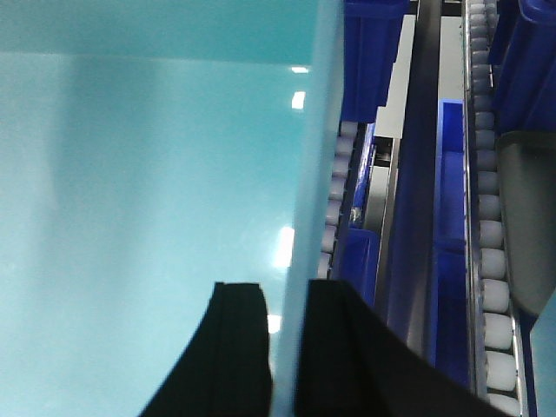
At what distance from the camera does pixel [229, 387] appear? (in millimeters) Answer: 76
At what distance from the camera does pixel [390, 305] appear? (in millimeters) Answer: 385
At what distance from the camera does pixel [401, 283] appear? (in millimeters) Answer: 398
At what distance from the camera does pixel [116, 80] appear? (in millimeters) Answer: 223
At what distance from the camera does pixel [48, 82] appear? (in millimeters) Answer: 226
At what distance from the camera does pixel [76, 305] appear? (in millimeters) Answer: 202
